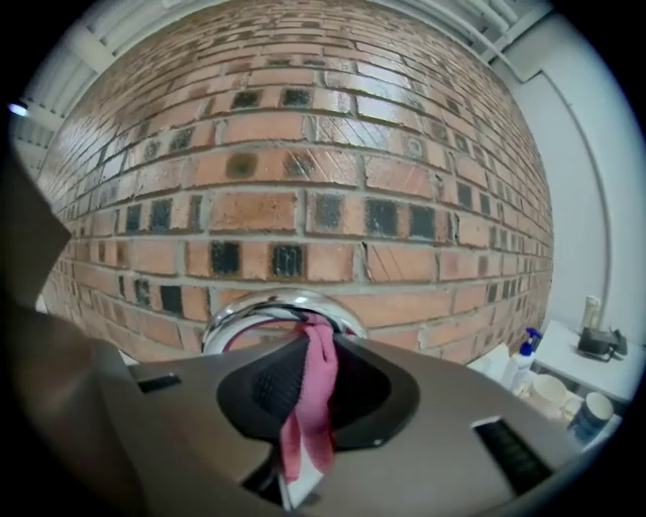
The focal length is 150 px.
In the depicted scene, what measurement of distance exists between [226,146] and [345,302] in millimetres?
263

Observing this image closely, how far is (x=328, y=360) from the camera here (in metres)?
0.09

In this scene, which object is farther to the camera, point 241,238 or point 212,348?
point 241,238

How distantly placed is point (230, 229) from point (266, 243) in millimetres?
50

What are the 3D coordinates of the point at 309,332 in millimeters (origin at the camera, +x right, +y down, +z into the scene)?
(-9, 55, 102)

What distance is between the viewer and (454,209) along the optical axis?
20.2 cm

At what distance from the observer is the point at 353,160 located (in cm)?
18.0

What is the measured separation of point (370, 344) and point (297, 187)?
177 millimetres

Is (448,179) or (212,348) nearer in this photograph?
(212,348)

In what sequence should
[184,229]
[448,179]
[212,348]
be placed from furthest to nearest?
[448,179] > [184,229] > [212,348]

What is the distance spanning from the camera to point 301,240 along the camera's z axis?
0.18m

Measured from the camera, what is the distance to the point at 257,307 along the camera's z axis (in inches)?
3.73

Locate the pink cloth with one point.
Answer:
(315,399)

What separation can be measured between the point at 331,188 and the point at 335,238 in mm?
63

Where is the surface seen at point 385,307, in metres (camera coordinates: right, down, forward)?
(0.087, 0.072, 0.196)

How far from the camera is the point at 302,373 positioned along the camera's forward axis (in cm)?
9.0

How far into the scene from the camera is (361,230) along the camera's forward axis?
0.19 meters

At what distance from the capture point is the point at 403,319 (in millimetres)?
201

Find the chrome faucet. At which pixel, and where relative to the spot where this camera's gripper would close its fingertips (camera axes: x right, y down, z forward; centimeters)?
(264, 308), offset (-3.1, -1.8, -1.2)
